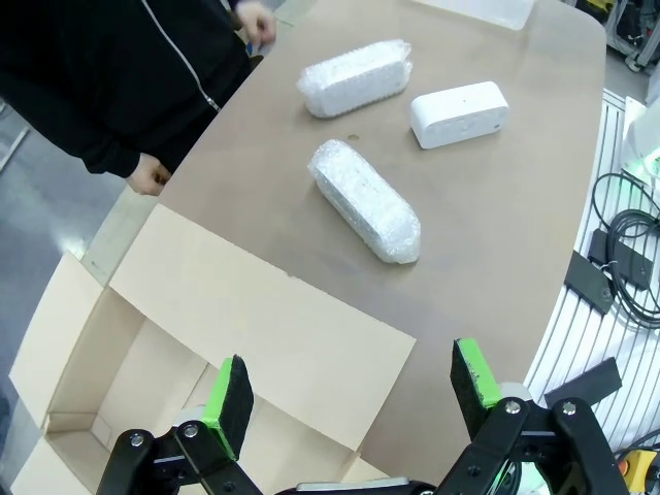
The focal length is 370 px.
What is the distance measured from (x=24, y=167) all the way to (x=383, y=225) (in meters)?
2.841

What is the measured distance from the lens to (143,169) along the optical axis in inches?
24.66

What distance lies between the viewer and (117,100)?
20.49 inches

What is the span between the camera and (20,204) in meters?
1.900

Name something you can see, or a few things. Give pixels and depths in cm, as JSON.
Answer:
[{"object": "unwrapped clock", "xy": [460, 112], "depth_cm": 44.6}, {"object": "cardboard box", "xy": [205, 339], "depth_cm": 36.4}]

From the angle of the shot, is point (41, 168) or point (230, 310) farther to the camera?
point (41, 168)

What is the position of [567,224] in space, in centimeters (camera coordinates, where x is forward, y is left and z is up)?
(44.9, -33.6, 3.7)

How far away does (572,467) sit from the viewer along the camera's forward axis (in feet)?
0.226

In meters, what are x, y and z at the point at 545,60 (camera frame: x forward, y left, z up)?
(0.541, -0.398, 0.350)

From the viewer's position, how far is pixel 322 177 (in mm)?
448

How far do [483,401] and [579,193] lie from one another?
0.500 m

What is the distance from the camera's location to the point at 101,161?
0.560 meters

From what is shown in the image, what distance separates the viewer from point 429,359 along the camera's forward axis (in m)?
0.427

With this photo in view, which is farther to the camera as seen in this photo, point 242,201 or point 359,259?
point 242,201

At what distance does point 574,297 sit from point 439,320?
311 millimetres

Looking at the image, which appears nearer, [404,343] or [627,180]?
[404,343]

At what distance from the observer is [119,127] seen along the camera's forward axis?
560mm

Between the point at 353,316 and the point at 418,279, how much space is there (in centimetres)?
14.2
